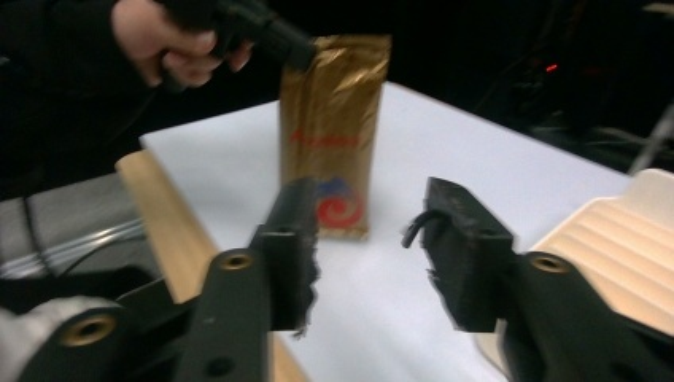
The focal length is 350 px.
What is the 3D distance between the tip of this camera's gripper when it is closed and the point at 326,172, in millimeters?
203

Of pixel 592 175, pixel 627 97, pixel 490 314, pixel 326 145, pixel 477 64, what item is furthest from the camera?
pixel 627 97

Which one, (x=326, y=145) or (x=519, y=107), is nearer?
(x=326, y=145)

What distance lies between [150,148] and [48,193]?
1.343m

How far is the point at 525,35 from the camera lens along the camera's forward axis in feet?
4.705

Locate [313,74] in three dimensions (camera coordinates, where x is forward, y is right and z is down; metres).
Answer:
(0.275, -0.018, -0.093)

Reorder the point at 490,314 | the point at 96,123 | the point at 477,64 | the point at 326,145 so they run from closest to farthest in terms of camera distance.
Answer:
the point at 490,314 → the point at 326,145 → the point at 96,123 → the point at 477,64

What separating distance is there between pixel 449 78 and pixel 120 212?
1.576m

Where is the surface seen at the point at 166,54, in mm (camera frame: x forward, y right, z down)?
(293, -145, -116)

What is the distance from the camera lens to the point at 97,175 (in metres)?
1.368

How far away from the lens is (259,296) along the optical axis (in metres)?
0.060

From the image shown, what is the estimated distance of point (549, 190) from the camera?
0.448 meters

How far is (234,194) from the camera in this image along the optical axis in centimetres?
43.9

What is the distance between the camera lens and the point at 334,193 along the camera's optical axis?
32.5 cm

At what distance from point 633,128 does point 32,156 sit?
2387mm

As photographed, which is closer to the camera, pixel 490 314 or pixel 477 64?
pixel 490 314

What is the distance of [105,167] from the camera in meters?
1.368

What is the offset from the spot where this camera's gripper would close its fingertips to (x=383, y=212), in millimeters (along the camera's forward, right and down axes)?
(298, 47, 19)

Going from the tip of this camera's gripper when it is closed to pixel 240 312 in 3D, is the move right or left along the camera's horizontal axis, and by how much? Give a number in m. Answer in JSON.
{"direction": "left", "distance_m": 0.024}

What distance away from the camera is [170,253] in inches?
14.95

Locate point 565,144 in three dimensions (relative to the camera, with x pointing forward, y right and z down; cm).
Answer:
(179.9, 119.9, -24.4)

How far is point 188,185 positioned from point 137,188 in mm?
84

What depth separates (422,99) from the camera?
27.33 inches

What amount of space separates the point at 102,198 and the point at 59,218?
16.5cm

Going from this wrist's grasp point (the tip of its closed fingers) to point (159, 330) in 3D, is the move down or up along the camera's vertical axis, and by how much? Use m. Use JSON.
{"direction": "down", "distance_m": 0.020}

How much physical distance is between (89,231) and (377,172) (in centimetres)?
129.5

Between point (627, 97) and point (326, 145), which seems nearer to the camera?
point (326, 145)
